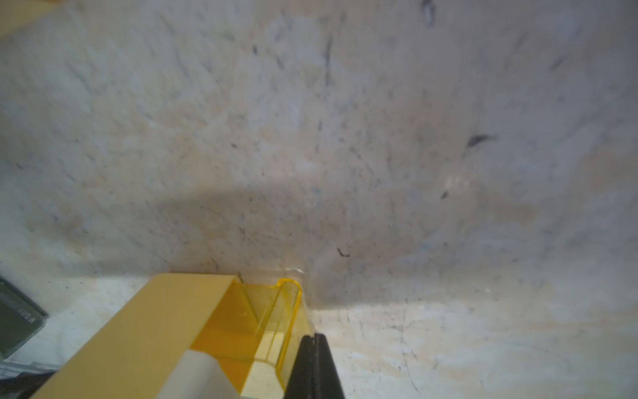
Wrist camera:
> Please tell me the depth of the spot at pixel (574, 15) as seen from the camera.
Around 4.0 centimetres
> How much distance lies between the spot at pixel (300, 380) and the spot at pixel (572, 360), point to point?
Around 10.1 centimetres
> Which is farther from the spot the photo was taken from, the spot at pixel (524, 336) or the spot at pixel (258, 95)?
The spot at pixel (524, 336)
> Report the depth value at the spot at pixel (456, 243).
Around 6.9 centimetres
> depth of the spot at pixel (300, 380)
Around 6.5 centimetres
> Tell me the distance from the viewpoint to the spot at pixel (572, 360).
Around 8.3 centimetres
